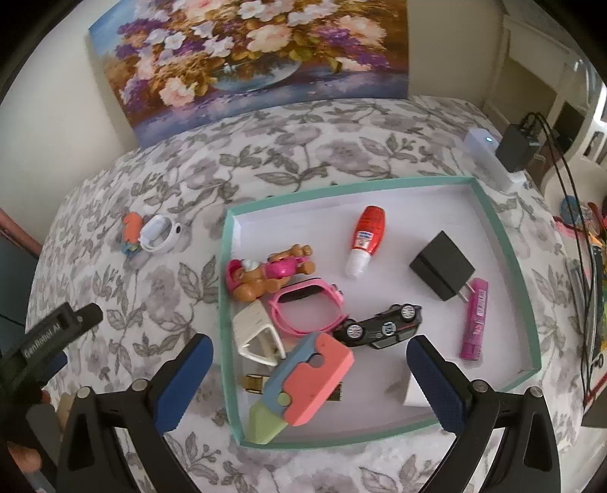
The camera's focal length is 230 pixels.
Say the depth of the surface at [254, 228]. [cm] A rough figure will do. Approximately 25 cm
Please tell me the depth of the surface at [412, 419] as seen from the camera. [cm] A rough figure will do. Approximately 16 cm
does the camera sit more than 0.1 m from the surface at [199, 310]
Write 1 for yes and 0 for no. 1
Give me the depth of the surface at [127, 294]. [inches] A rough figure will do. Approximately 10 in
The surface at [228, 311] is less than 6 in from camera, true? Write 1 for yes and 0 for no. 0
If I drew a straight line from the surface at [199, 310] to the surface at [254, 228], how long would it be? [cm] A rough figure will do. Approximately 11 cm
